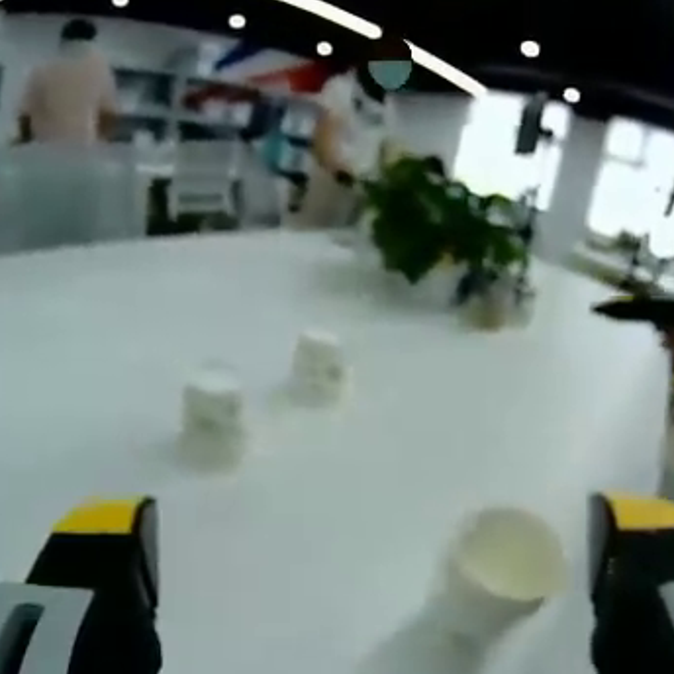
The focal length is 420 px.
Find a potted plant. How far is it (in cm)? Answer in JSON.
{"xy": [437, 224], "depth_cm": 74.7}
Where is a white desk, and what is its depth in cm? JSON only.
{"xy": [46, 410], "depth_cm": 34.9}
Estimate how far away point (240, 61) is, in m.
4.507
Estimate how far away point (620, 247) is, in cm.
369.4
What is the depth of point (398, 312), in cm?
83.0
